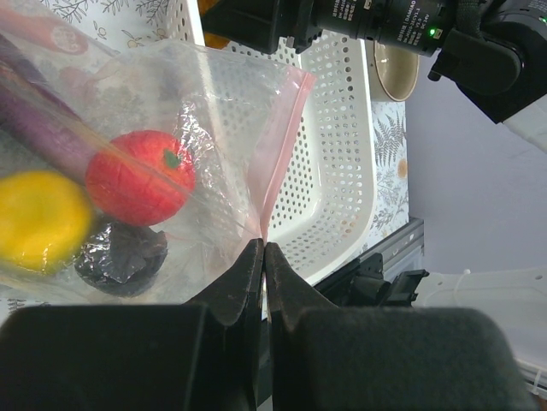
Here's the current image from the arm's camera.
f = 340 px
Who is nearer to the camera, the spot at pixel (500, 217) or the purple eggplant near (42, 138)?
the purple eggplant near (42, 138)
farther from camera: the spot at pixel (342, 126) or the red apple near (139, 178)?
the spot at pixel (342, 126)
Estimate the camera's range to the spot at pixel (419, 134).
approximately 0.719 meters
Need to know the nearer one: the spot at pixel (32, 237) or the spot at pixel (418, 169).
the spot at pixel (32, 237)
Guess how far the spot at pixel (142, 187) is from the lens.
approximately 0.209 meters
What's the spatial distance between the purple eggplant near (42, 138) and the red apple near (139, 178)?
approximately 0.068 meters
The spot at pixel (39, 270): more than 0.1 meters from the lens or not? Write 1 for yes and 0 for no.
1
